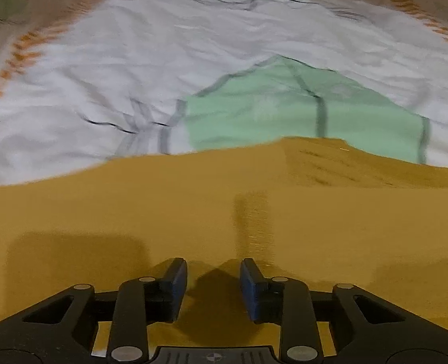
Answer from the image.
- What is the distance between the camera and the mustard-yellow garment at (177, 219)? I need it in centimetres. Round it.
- about 18 centimeters
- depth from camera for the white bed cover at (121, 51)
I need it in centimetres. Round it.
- about 37 centimeters
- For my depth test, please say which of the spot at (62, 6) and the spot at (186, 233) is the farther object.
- the spot at (62, 6)
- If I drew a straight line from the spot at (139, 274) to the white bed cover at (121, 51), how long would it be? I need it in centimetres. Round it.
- about 33 centimeters
